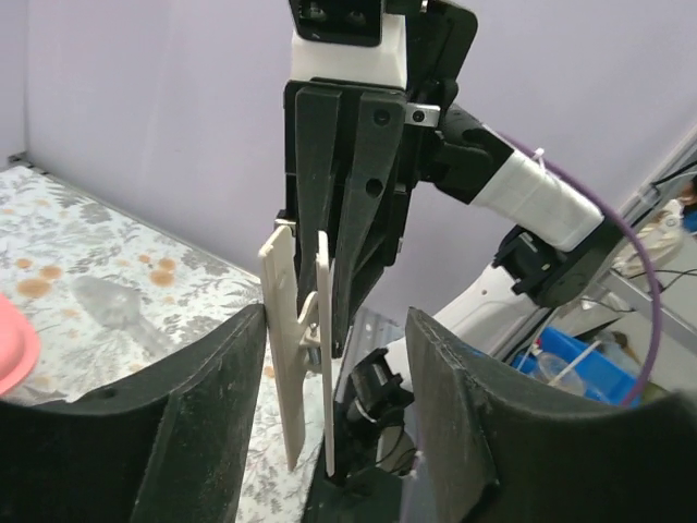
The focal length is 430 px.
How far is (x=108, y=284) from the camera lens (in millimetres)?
672

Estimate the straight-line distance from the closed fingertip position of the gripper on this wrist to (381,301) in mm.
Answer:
747

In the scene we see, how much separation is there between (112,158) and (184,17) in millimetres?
306

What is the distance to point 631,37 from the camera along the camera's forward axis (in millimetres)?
585

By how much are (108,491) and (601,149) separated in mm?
777

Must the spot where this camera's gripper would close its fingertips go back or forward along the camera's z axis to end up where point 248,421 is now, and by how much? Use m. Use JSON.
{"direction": "back", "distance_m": 0.023}

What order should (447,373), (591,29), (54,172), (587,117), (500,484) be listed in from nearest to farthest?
(500,484) → (447,373) → (591,29) → (587,117) → (54,172)

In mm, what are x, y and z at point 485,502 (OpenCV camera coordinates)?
(25, 40, 72)

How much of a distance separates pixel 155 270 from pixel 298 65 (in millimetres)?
618

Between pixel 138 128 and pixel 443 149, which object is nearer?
pixel 443 149

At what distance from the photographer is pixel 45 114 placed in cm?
80.1

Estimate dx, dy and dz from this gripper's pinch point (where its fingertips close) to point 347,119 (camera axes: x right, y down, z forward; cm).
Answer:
(0.5, -8.9, 5.9)

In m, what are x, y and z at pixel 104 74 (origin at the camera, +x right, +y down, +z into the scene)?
(-0.415, -0.336, 0.743)

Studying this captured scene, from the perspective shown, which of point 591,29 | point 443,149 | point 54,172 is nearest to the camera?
point 443,149

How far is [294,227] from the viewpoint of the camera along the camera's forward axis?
243mm

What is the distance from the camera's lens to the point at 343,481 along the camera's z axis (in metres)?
0.573

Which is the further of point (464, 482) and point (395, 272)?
point (395, 272)

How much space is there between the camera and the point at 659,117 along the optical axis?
24.60 inches

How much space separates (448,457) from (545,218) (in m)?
0.363

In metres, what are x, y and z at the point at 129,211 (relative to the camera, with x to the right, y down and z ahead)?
(-0.433, -0.110, 0.871)

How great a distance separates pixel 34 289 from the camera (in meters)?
0.610

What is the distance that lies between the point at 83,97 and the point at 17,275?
356 millimetres

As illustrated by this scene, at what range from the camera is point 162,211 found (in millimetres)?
859

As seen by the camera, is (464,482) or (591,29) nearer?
(464,482)

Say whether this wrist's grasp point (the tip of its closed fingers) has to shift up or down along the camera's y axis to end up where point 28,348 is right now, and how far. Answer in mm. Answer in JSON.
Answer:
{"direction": "down", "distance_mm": 71}

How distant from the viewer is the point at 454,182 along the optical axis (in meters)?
0.323

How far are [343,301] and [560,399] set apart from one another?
131 millimetres
